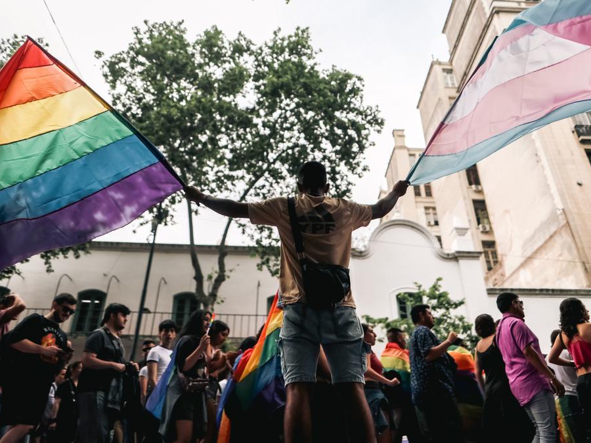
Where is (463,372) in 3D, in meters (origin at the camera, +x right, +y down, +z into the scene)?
(2.31, 2.07, 5.96)

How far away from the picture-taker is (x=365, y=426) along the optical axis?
94.8 inches

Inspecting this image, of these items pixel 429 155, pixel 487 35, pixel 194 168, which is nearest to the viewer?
pixel 429 155

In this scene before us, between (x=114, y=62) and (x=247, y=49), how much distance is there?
17.7ft

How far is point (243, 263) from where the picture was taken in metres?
22.3

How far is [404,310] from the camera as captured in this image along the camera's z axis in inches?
693

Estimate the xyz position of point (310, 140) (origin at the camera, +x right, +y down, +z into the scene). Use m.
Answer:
(0.65, -3.39, 18.18)

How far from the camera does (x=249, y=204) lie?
2858 millimetres

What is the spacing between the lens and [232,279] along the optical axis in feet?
71.8

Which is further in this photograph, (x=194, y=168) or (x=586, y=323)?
(x=194, y=168)

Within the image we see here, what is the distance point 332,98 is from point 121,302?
13.7 metres

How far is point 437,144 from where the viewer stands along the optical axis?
3.86m

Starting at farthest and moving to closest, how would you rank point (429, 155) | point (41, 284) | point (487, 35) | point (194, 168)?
point (487, 35)
point (41, 284)
point (194, 168)
point (429, 155)

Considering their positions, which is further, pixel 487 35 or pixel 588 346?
pixel 487 35

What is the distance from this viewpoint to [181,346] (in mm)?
4775

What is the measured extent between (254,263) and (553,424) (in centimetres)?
1865

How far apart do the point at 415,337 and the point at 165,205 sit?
605 inches

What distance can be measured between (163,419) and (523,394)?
12.0 feet

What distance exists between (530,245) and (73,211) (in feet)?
75.9

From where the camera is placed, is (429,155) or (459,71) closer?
(429,155)

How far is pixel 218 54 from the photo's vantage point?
18.4m

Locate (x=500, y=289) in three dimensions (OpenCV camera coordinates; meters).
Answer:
(8.43, 2.78, 17.79)

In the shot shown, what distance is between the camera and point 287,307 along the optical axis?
2.61 m
